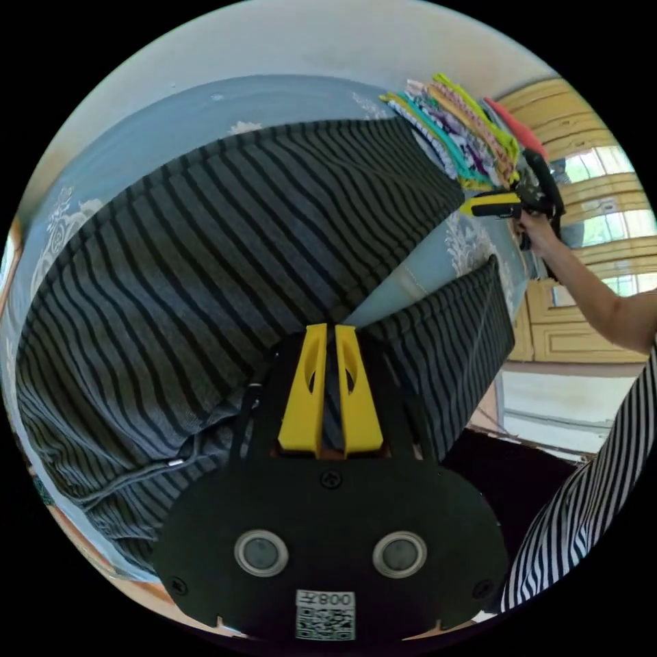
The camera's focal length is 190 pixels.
Operator: How far off is the point at <218, 261> from whoever took this picture (centimetres)? Roughly is fine. Write numbers in words.
Robot: Twelve centimetres.
Operator: I'm wondering how far the point at <287, 493> is from the point at <365, 259>. Measure in centimetres. Roughly is fine. Write numbers in words.
Robot: Eighteen centimetres.
Operator: For this image, is the point at <276, 272> less than 26 centimetres away from the camera? (yes/no)
Robot: Yes.
Operator: Can you tell how far the point at <365, 259> is from the camera (centimetres)? Roughly is fine. Write numbers in words.
Robot: Eighteen centimetres.
Operator: Depth estimate for the point at <264, 239>, please. Measure in centimetres. Roughly is fine. Write numbers in words.
Robot: Fourteen centimetres.
Operator: From the camera, how far is the point at <300, 277> (centimetres)? Roughly is fine. Write numbers in words.
Robot: Fifteen centimetres.
